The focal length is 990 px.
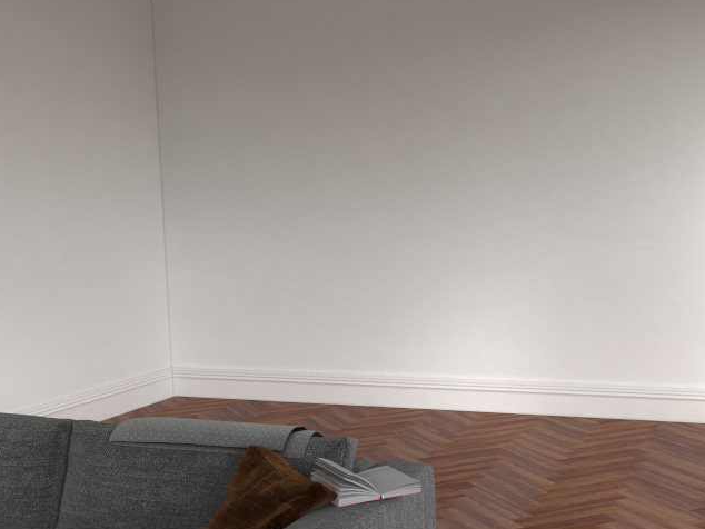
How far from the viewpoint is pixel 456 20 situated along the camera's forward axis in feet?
23.1

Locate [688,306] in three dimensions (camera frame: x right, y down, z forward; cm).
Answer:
(227, 28, 653)

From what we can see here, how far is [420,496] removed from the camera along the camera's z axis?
10.6 feet

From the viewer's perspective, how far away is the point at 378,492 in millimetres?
2920

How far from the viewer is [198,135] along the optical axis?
7.93 meters

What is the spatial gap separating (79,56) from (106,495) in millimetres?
4532

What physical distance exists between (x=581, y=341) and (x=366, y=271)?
169 centimetres

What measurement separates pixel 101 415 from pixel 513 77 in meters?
3.85

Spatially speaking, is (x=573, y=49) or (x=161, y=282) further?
(x=161, y=282)

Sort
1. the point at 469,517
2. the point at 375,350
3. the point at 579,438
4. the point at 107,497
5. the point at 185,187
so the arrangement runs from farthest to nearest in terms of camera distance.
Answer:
the point at 185,187 → the point at 375,350 → the point at 579,438 → the point at 469,517 → the point at 107,497

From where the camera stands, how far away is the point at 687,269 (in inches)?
257

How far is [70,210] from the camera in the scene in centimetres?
707

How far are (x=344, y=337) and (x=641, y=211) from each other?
94.6 inches

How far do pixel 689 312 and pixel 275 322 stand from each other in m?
3.14

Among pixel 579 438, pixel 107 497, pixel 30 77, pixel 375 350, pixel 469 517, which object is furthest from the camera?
pixel 375 350

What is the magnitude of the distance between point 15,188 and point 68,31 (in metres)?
1.25

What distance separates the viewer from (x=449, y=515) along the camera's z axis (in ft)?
15.7

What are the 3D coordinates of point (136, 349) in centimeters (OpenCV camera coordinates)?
(-168, 67, 775)

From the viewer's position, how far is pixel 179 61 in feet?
26.1

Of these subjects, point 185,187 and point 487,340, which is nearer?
point 487,340

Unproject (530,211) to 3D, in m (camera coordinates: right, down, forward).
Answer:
(1.26, -0.37, 6.92)

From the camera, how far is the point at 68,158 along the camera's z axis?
7.06 m

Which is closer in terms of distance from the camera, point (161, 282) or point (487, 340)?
point (487, 340)
